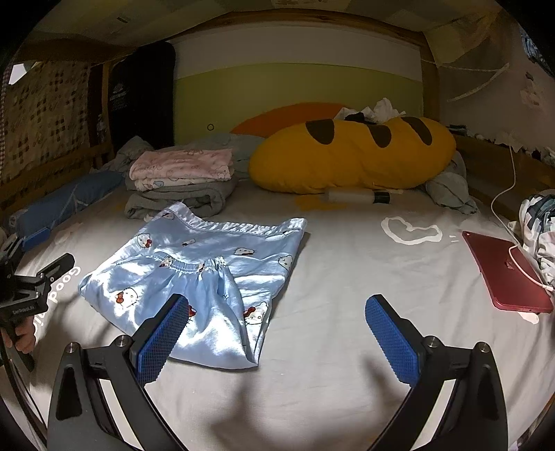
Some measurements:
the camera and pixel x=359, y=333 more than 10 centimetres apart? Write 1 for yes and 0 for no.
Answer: 1
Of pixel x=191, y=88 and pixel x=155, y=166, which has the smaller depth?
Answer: Checking pixel x=191, y=88 against pixel x=155, y=166, the one with less depth is pixel x=155, y=166.
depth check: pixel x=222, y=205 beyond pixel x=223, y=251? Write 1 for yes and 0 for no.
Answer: 1
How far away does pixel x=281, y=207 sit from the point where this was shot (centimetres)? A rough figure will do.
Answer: Pixel x=281, y=207 sits 50 centimetres from the camera.
